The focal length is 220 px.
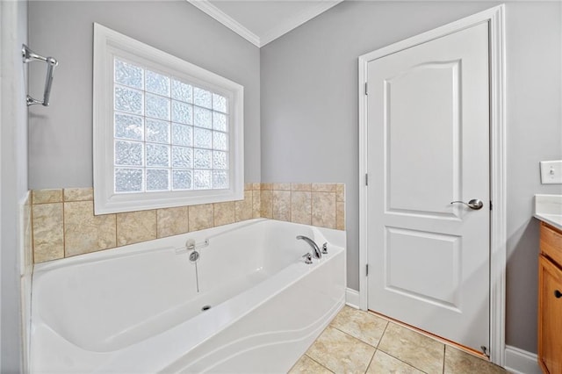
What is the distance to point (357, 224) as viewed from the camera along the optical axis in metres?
1.80

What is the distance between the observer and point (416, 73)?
150 centimetres

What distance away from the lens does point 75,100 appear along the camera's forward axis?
51.4 inches

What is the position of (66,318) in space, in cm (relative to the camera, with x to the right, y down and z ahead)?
(-110, 67, 111)

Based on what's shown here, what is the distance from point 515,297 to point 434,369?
61cm

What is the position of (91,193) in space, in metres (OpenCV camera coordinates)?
(-1.19, 0.04, 1.36)

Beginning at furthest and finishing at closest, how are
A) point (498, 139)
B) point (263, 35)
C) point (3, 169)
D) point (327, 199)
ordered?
point (263, 35) > point (327, 199) > point (498, 139) > point (3, 169)

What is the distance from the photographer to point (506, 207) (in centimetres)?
122

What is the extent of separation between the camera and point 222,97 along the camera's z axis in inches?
88.7

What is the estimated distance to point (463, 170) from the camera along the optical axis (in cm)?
135

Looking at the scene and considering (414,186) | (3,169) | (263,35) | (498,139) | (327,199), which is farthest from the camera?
(263,35)

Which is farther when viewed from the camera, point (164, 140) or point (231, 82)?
point (231, 82)

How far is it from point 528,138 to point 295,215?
65.6 inches

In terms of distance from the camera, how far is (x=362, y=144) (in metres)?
1.75

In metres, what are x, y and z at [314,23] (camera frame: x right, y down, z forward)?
(0.31, -1.52, 2.01)

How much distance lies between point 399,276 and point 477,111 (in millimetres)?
1196

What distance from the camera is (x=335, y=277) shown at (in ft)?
5.51

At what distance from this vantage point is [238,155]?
231 centimetres

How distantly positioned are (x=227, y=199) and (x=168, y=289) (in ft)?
3.02

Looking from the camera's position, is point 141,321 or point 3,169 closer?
point 3,169

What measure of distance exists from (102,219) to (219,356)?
3.82ft

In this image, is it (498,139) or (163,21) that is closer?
(498,139)

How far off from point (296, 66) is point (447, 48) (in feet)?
4.07
